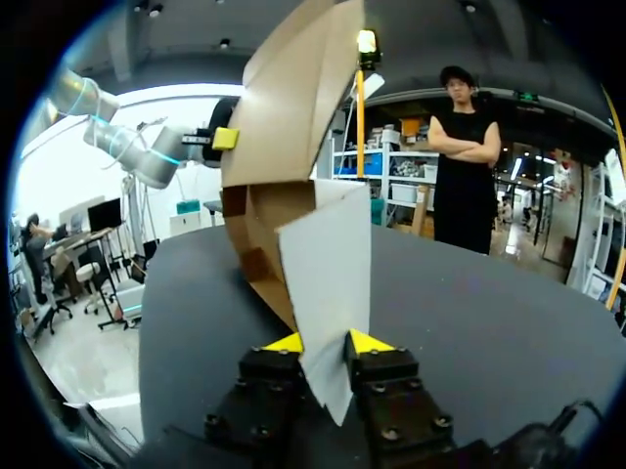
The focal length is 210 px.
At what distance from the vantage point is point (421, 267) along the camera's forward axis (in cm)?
36.3

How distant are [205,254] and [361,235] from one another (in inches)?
16.06

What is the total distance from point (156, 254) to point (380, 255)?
54.3 cm

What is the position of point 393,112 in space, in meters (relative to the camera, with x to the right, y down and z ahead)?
(1.173, -2.445, 2.878)

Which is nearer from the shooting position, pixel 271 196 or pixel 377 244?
pixel 271 196

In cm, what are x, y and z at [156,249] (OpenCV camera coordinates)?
(-47.2, -0.4, 42.3)

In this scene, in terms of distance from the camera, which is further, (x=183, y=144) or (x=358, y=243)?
(x=183, y=144)

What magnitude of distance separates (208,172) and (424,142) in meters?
2.957

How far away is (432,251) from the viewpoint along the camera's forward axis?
45.6cm

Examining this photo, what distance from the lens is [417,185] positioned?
250.9 centimetres

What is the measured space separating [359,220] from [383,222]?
3029 mm

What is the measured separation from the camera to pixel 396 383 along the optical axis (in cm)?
6.3

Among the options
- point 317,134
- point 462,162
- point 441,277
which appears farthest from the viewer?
point 462,162

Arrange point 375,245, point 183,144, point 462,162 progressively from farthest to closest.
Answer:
1. point 462,162
2. point 375,245
3. point 183,144

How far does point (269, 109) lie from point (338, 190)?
0.093m

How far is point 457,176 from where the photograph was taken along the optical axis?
2.950 feet

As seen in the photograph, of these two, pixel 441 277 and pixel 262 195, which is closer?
pixel 262 195

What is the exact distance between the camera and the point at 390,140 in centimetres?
252.0

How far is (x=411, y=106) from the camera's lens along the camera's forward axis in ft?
8.444

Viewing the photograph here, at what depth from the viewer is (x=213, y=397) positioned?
0.108 m

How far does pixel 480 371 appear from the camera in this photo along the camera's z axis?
0.123 m

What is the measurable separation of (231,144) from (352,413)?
10.51 inches

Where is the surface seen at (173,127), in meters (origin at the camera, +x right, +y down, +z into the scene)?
(-0.341, -0.275, 0.294)
